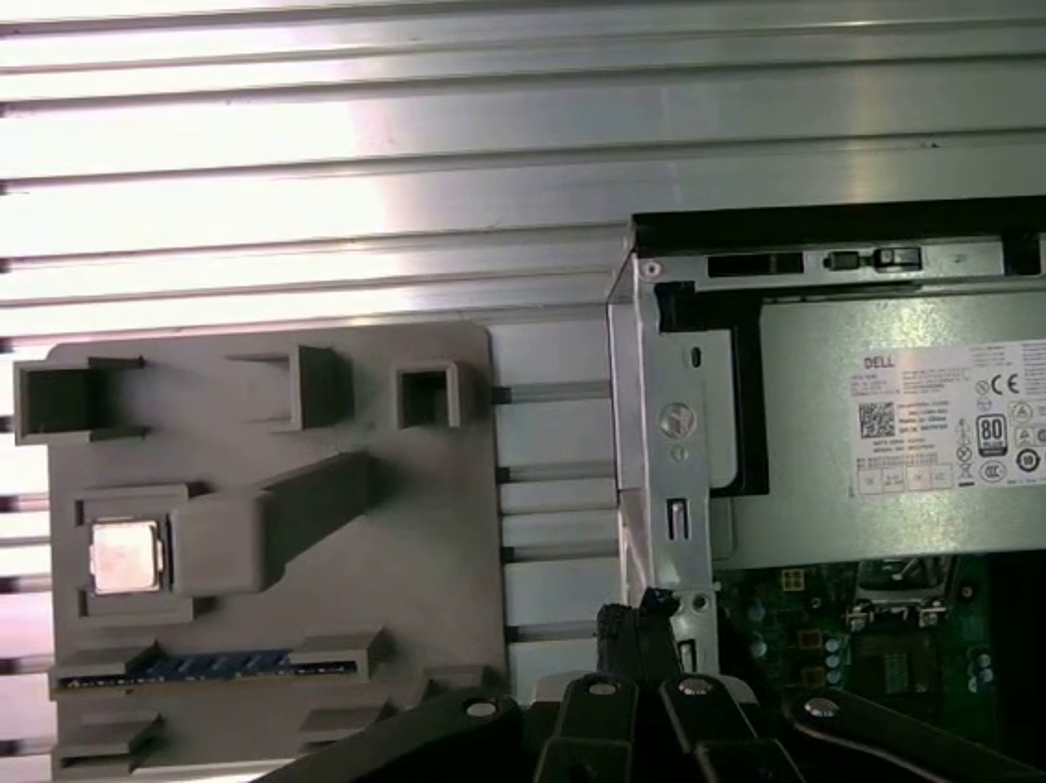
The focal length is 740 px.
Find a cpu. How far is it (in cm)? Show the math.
Position in the image: (128, 554)
Opposite edges: (124, 521), (128, 593)
Size in pixels = sqrt((128 - 124)^2 + (593 - 521)^2) = 72 px
Real size ≈ 3.4 cm
Distance = focal length * real size / size in pixels = 740 * 3.4 / 72 = 34.9 cm
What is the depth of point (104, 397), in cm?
36.1
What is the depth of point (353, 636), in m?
0.353
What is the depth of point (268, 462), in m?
0.360
